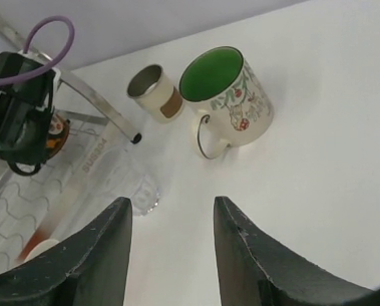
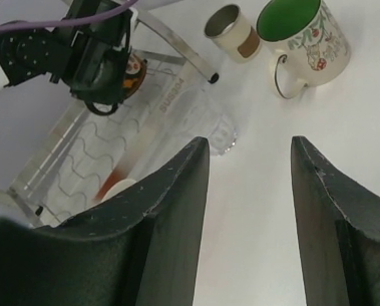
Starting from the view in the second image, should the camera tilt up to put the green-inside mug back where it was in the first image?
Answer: yes
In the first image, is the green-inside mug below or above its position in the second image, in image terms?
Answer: below
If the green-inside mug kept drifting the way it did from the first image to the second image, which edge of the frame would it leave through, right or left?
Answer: right
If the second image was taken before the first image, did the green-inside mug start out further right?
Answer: yes
